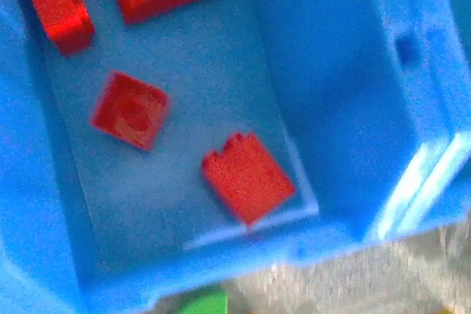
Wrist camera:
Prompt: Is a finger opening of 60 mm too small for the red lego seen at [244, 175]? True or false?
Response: False.

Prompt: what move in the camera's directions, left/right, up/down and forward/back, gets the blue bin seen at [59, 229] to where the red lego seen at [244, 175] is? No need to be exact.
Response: Right 85 mm, up 26 mm, forward 27 mm.

